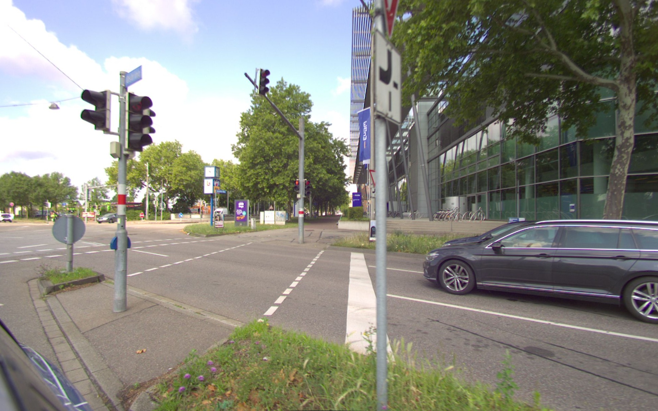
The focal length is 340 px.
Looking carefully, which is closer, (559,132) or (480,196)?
(559,132)

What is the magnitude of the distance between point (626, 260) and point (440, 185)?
1929 inches

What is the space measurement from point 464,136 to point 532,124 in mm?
28091

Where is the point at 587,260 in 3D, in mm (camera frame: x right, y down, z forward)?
(4087, 848, 5292)

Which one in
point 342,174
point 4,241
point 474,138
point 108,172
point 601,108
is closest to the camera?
point 601,108

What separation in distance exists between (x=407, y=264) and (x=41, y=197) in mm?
73303

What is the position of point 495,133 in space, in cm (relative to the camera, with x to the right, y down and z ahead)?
(1601, -644, 3194)

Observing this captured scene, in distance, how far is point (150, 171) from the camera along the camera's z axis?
70.0 meters

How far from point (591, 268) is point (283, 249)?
12.3 m

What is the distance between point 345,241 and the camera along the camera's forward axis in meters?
18.8

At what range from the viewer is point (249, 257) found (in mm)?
12767

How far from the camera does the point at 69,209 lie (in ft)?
221

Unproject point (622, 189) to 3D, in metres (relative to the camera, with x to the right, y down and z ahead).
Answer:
(15.17, -0.75, 17.35)

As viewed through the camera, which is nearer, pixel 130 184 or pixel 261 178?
pixel 261 178

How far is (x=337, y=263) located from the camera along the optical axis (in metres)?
11.1

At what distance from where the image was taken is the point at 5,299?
245 inches

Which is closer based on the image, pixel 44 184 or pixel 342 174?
pixel 342 174

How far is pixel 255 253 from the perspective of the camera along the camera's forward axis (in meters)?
14.0

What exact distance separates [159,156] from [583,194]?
239 ft

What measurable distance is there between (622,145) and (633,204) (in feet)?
19.6

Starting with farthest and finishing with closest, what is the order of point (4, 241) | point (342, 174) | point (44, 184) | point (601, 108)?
point (44, 184), point (342, 174), point (4, 241), point (601, 108)

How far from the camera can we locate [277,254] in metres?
13.8

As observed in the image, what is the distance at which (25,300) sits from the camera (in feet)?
19.8
